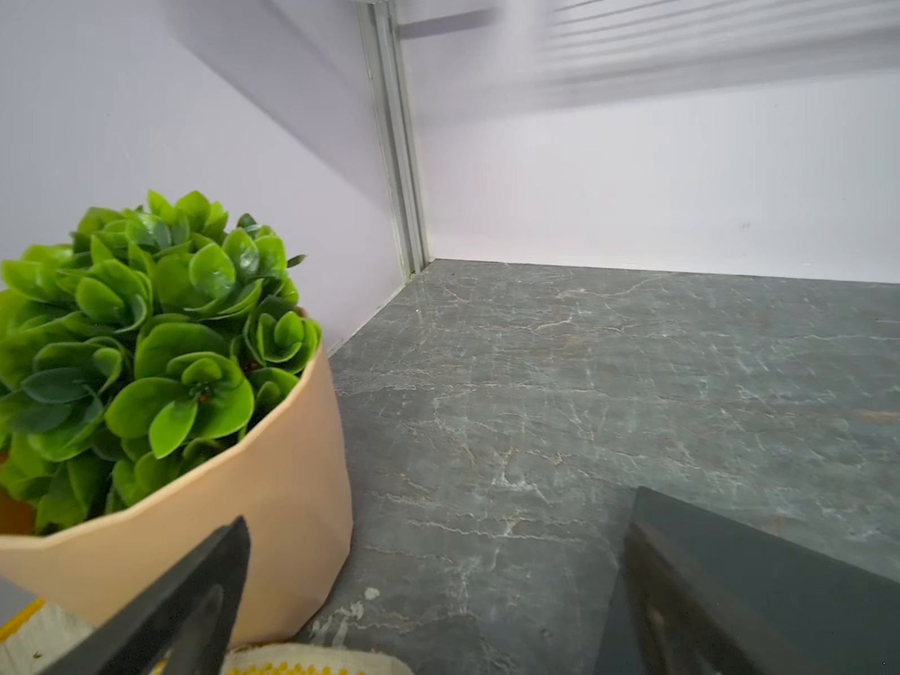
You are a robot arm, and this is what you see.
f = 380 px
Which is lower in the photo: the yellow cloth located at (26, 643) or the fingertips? the yellow cloth located at (26, 643)
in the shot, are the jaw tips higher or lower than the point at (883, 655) higher
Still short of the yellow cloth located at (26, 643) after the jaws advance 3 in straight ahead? no
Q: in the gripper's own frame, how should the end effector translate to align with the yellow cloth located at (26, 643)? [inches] 7.5 in left, 4.7 in down
